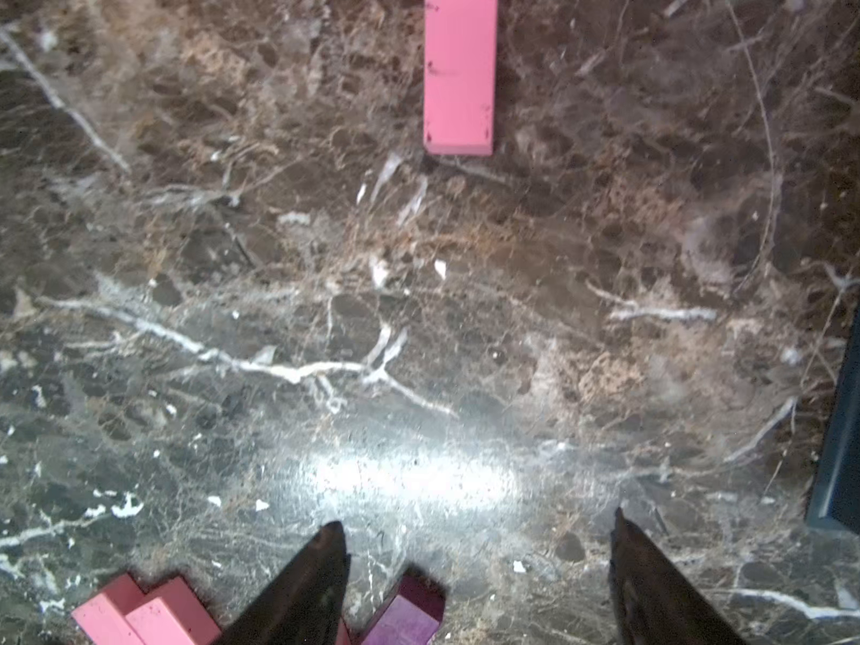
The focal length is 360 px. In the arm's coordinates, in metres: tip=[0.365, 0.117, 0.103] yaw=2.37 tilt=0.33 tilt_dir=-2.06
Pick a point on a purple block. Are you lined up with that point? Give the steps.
Purple block: at (406, 621)
Where the gripper would land: (494, 408)
Gap right in the image: about -0.045 m
Gap up in the image: about -0.111 m
Image right, in the arm's axes = (cos(yaw), sin(yaw)) = (cos(2.37), sin(2.37)) = (-0.717, 0.697)
Image up, in the arm's axes = (-sin(yaw), cos(yaw)) = (-0.697, -0.717)
Move = gap right * image right + gap up * image up = -0.045 * (-0.717, 0.697) + (-0.111) * (-0.697, -0.717) = (0.110, 0.048) m
New position = tip + move = (0.365, 0.117) + (0.110, 0.048) = (0.475, 0.165) m
Length of the move = sqrt(0.110^2 + 0.048^2) = 0.120 m
Lined up (within 0.02 m)? 0.120 >= 0.02, so no
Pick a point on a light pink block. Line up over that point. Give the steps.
Light pink block: at (170, 619)
Where the gripper would land: (494, 408)
Gap right in the image: about -0.184 m
Gap up in the image: about -0.122 m
Image right, in the arm's axes = (cos(yaw), sin(yaw)) = (cos(2.37), sin(2.37)) = (-0.717, 0.697)
Image up, in the arm's axes = (-sin(yaw), cos(yaw)) = (-0.697, -0.717)
Move = gap right * image right + gap up * image up = -0.184 * (-0.717, 0.697) + (-0.122) * (-0.697, -0.717) = (0.217, -0.041) m
New position = tip + move = (0.365, 0.117) + (0.217, -0.041) = (0.582, 0.076) m
Length of the move = sqrt(0.217^2 + (-0.041)^2) = 0.221 m
Already lined up (within 0.02 m)? 0.221 >= 0.02, so no
